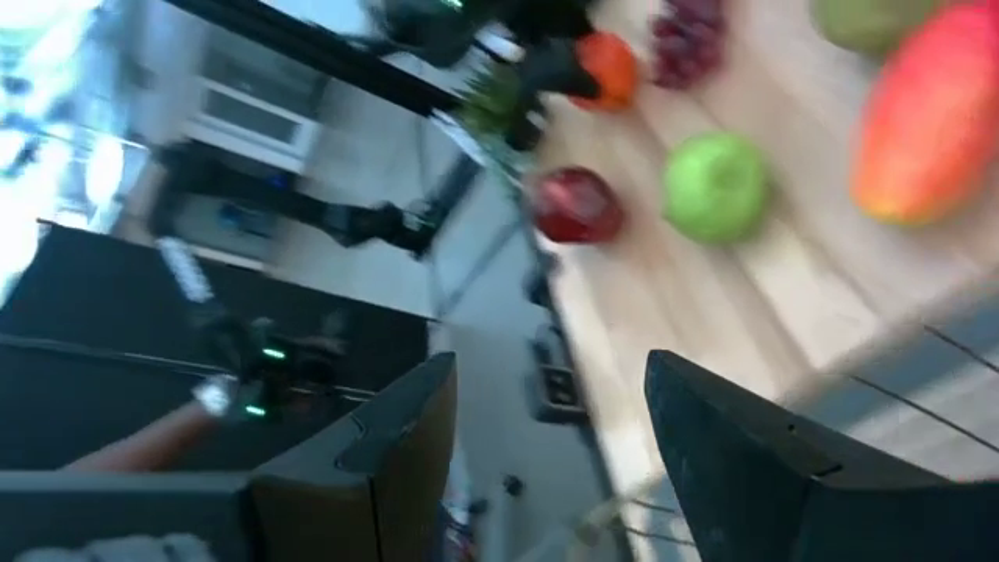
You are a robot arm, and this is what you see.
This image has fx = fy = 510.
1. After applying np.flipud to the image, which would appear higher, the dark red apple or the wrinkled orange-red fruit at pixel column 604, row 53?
the dark red apple
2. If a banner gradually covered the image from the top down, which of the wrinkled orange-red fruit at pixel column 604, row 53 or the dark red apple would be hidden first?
the wrinkled orange-red fruit
